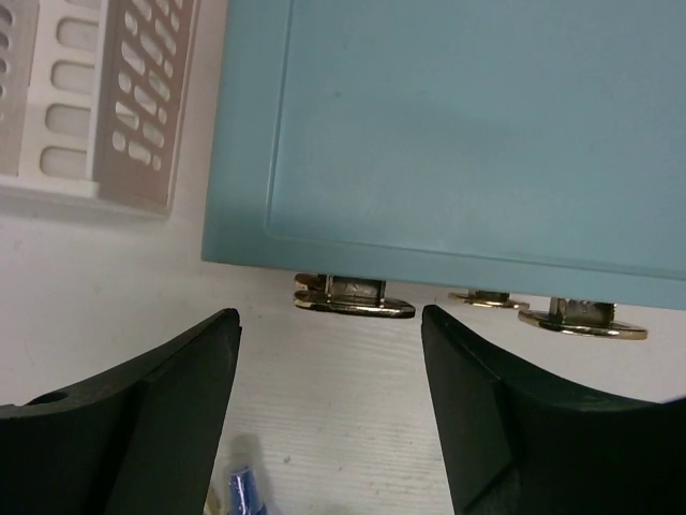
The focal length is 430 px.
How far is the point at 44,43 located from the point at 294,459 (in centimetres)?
27.3

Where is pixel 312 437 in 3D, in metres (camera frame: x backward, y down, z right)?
(-0.252, 0.105, -0.019)

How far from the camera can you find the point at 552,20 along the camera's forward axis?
10.8 cm

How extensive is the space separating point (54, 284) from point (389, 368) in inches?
7.81

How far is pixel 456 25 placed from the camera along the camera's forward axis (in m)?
0.105

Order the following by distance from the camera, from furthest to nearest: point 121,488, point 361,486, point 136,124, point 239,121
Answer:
point 361,486, point 136,124, point 239,121, point 121,488

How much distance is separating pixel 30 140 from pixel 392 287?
8.58 inches

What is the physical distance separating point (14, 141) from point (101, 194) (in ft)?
0.383

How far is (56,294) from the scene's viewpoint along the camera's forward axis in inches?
9.30

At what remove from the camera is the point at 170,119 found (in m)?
0.226

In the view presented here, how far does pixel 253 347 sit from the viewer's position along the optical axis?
0.247m

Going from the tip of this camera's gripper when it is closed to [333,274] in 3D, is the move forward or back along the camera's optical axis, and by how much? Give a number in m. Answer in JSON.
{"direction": "back", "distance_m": 0.046}

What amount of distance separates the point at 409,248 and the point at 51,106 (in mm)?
232

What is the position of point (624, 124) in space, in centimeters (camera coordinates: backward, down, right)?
(-11.0, -3.6, 7.4)

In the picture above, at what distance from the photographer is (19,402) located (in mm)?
236

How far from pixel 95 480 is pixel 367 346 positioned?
197 millimetres

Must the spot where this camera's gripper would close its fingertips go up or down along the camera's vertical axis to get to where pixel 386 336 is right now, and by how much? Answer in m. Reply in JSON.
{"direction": "down", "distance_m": 0.026}

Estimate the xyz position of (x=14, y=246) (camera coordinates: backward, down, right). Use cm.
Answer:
(-23.3, -0.8, -18.4)

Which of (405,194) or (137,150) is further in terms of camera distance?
(137,150)

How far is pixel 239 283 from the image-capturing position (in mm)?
245

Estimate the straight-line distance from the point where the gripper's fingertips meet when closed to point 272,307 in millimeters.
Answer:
106

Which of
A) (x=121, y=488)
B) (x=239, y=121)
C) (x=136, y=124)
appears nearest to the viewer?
(x=121, y=488)

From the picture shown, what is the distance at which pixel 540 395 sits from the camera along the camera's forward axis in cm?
7.0

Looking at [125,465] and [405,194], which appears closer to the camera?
[125,465]

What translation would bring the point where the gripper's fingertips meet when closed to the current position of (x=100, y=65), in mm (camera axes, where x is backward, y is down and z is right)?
(-1, -89, -82)

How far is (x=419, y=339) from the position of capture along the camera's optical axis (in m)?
0.256

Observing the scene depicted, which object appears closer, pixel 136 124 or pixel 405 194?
pixel 405 194
